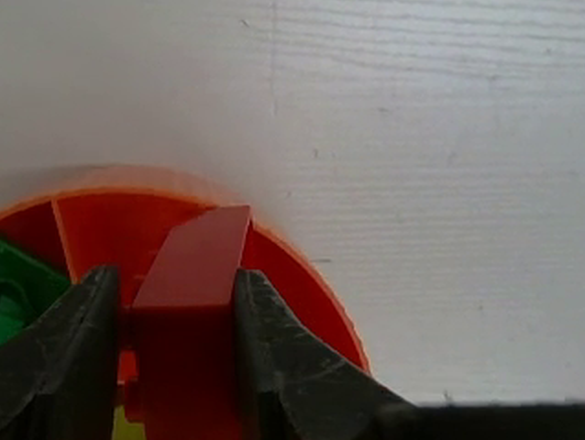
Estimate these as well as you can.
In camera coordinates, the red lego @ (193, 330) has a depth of 13 centimetres.
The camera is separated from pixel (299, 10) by 28 centimetres.
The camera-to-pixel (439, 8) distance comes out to 28 centimetres.
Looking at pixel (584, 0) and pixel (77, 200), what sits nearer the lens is pixel (77, 200).
